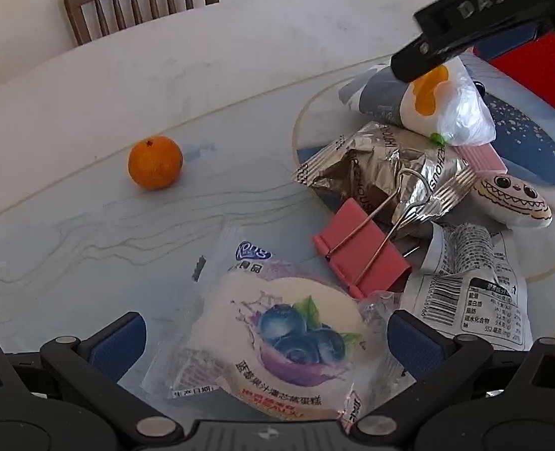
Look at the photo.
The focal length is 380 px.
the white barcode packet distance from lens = 16 cm.
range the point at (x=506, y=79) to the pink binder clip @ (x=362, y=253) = 33 cm.
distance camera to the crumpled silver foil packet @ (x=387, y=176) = 20 cm.
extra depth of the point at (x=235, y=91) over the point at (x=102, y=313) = 14 cm.
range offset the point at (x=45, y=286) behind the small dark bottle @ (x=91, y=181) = Small dark bottle not found.
